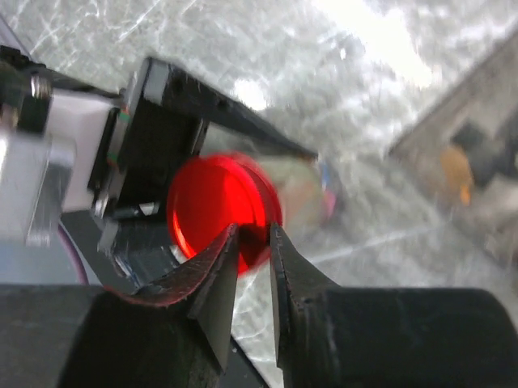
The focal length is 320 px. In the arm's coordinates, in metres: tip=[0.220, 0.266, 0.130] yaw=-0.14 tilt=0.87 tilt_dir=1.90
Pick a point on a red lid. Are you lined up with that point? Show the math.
Red lid: at (218, 190)
Spot straight below the gripper: (254, 231)
Error right in the image ≈ -0.021 m
Error up in the image ≈ 0.018 m
Image right, in the arm's axes = (cos(yaw), sin(yaw)) = (cos(-0.14), sin(-0.14)) = (0.990, -0.140)
Image up, in the arm's axes = (-sin(yaw), cos(yaw)) = (0.140, 0.990)
Move = error right · image right + error up · image up = -0.021 · (0.990, -0.140) + 0.018 · (0.140, 0.990) = (-0.018, 0.021) m
New position = tip + move = (0.220, 0.266) + (-0.018, 0.021) = (0.202, 0.287) m
Length of the move = √((-0.018)² + 0.021²) = 0.028 m
Lined up (within 0.02 m)? 0.028 ≥ 0.02, so no
